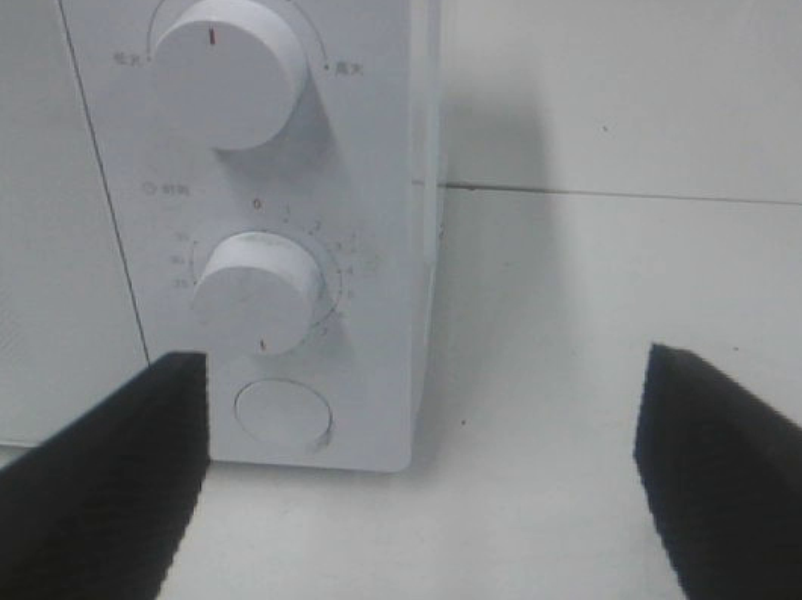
So is the microwave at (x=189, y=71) left of the fingers, or right of them?

Left.

So is the round button at (x=230, y=62) left of the fingers, or right of them?

Left.

Which way, up or down in its own camera frame, should the end effector shift to point directly at the microwave?

Up.

